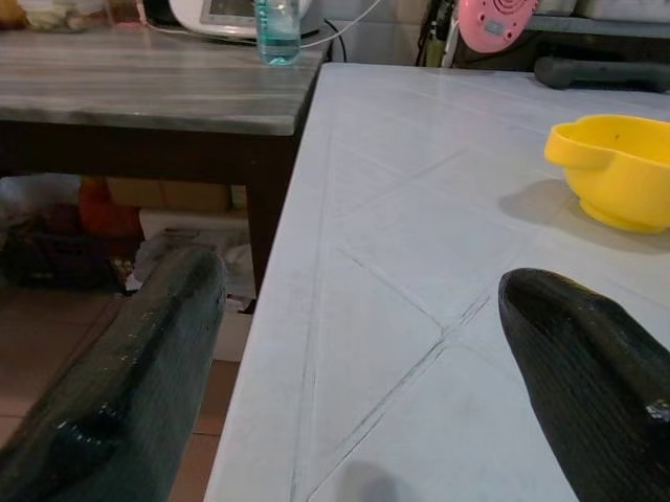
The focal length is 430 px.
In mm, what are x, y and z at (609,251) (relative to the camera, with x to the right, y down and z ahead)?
(173, 2, 270)

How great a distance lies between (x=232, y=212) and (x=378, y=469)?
0.963 meters

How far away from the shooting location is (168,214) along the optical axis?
1038 millimetres

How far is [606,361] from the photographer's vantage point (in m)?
0.066

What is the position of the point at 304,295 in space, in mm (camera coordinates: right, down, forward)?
(-18, 24, 221)

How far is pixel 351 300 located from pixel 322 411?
0.066 m

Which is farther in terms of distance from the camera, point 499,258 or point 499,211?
point 499,211

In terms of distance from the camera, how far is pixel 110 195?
1071 mm

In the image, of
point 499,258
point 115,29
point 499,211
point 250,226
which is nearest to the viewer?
point 499,258

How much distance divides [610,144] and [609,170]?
0.089 meters

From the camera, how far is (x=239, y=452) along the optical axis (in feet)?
0.487

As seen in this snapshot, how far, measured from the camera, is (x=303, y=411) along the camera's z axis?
0.164m

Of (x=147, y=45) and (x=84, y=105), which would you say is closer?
(x=84, y=105)

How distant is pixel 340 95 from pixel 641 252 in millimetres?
393

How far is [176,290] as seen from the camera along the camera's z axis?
0.078 meters

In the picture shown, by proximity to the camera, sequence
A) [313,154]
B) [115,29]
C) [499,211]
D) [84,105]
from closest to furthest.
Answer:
1. [499,211]
2. [313,154]
3. [84,105]
4. [115,29]

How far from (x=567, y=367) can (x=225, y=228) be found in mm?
1011

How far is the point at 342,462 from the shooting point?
0.148m

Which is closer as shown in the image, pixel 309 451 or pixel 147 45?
pixel 309 451

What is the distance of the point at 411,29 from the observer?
100.4 centimetres

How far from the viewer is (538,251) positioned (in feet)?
0.877

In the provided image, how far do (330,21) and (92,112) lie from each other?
719 millimetres

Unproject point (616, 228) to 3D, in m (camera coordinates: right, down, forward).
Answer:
(0.192, -0.014, 0.293)
